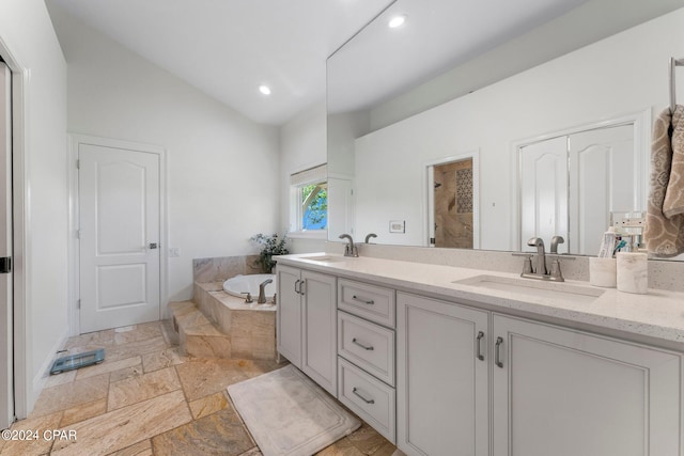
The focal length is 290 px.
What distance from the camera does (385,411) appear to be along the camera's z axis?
4.61 feet

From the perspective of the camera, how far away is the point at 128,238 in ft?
10.7

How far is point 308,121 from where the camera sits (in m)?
3.74

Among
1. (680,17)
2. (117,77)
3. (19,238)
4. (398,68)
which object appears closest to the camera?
(680,17)

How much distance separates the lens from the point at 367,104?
2445 millimetres

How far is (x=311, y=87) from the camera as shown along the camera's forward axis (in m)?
3.27

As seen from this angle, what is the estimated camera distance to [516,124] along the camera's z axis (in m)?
1.50

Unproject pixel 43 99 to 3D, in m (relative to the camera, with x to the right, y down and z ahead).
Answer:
(-2.22, -0.95, 2.17)

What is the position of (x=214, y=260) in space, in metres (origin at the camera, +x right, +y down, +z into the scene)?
(-1.66, 0.42, 3.80)

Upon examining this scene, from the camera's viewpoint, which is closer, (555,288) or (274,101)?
(555,288)

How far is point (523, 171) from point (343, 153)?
5.00ft

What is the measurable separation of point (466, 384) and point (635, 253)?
75cm

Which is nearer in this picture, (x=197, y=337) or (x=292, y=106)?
(x=197, y=337)

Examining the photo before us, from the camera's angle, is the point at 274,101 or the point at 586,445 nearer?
the point at 586,445

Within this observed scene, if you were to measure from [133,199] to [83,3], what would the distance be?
73.5 inches

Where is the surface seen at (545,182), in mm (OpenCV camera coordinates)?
(985, -222, 1415)

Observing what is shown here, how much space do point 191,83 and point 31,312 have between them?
2.94 meters

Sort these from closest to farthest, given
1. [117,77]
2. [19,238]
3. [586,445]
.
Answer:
1. [586,445]
2. [19,238]
3. [117,77]

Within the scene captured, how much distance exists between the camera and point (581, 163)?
1.30 m

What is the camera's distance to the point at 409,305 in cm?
129

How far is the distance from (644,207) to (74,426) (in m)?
3.03

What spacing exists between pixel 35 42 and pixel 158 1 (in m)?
1.00

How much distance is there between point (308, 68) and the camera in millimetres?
2986
